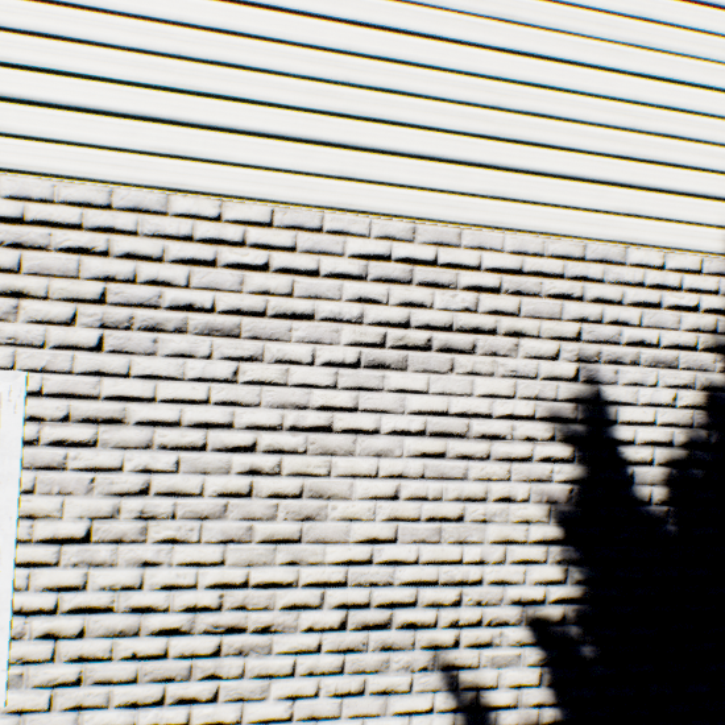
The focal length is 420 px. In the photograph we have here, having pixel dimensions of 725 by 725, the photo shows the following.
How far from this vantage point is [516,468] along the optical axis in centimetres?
236

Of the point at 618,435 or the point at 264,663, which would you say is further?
the point at 618,435

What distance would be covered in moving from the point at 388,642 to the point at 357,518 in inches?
27.6

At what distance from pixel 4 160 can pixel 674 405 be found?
3810 millimetres

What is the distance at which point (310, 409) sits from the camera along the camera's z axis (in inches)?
87.5

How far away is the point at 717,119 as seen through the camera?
2595 mm

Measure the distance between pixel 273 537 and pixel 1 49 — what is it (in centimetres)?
271

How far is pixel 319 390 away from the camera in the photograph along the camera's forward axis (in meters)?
2.23

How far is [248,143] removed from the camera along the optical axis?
2.22 meters

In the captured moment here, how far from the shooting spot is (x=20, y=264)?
2064mm

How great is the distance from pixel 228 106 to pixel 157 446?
1.77 meters

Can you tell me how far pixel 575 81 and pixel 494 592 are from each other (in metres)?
2.97

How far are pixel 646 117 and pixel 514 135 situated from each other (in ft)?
2.80

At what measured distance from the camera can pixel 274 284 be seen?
7.27 ft

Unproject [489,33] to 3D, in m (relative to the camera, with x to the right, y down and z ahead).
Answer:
(0.71, -1.84, 2.41)

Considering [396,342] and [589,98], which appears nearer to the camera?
[396,342]

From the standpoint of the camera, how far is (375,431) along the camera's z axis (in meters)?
2.26

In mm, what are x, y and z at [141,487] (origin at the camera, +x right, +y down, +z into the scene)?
(-1100, 623, 2103)

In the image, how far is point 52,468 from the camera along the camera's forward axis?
2.05 m

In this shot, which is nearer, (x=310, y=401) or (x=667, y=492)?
(x=310, y=401)

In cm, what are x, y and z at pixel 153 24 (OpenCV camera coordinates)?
(-104, -168, 218)
